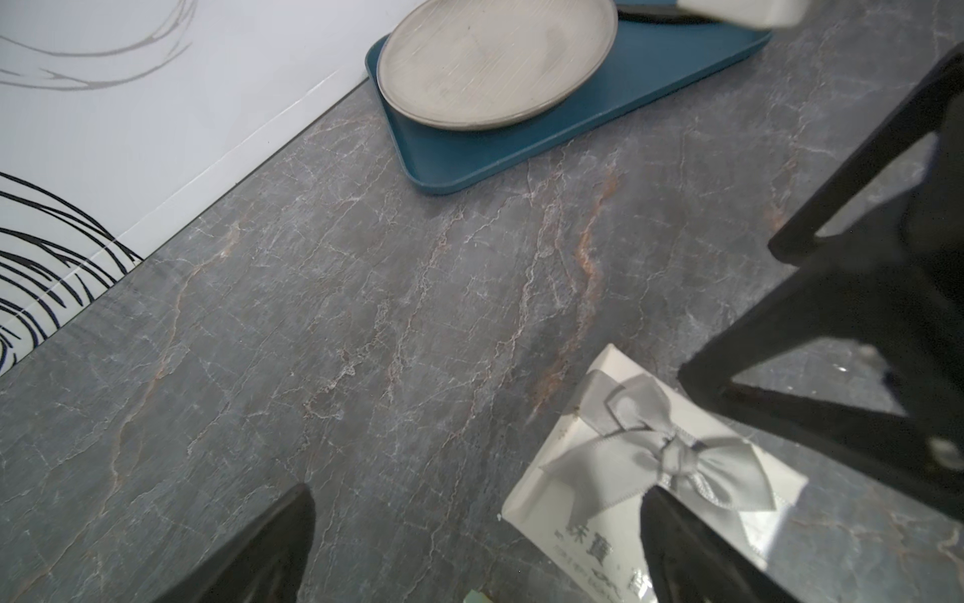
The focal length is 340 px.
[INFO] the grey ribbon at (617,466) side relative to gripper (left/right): Right
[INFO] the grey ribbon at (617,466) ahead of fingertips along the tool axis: 0.018 m
